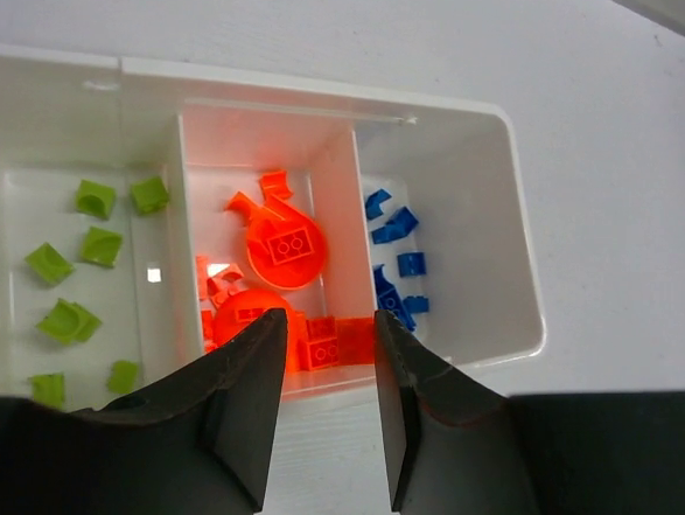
How far is the spot at (647, 286) from where the picture was taken in inches?
Estimated at 17.4 in.
Check whether the distance from the camera to the spot at (175, 195) exceeds 14 in. Write 1 for yes and 0 for no.
0
Which one's nearer, the spot at (233, 389) or the white tray at (517, 234)?
Closer: the spot at (233, 389)
Could you estimate how far the spot at (398, 449) is from the camera in inches?
About 3.6 in.
Which is the more faraway one, the spot at (160, 320) or the spot at (679, 108)?
The spot at (679, 108) is further away.
